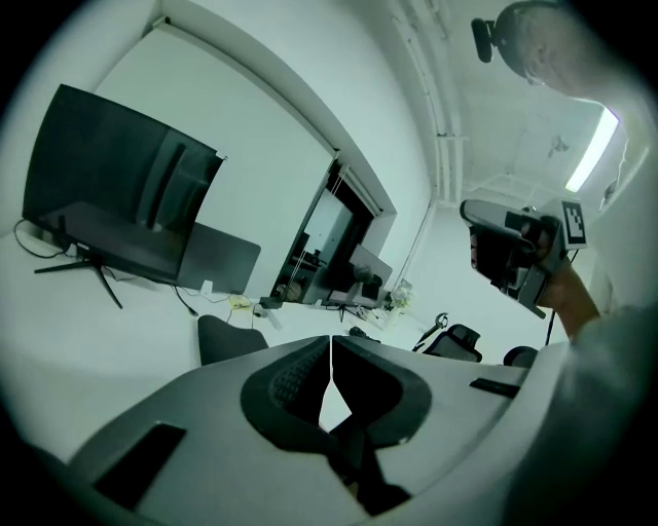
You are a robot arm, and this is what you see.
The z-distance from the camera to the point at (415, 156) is 1.48 meters.
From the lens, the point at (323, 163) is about 0.93 meters away.
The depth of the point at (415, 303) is 2.45 meters.
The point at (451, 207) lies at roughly 2.30 meters from the camera.
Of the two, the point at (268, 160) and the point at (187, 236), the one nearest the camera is the point at (187, 236).
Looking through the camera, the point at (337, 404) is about 0.35 meters away.
